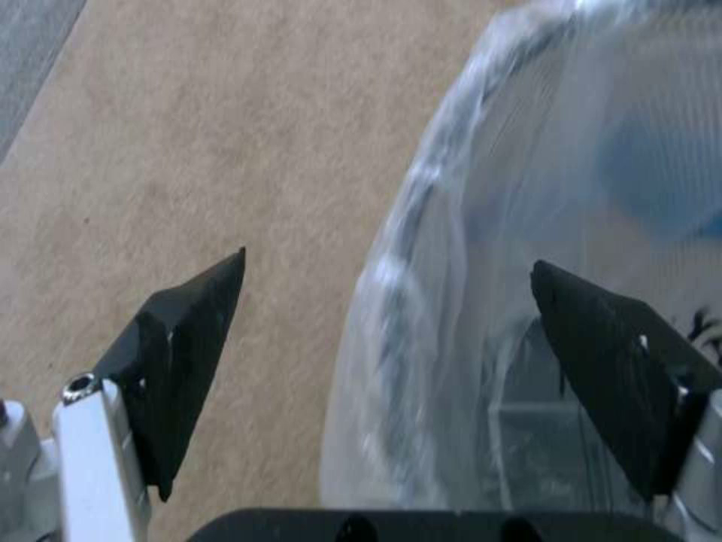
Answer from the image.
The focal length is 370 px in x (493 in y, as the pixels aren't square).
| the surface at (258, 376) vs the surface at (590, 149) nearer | The surface at (590, 149) |
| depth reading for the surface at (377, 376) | 10.7 centimeters |
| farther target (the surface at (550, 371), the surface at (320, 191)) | The surface at (320, 191) |
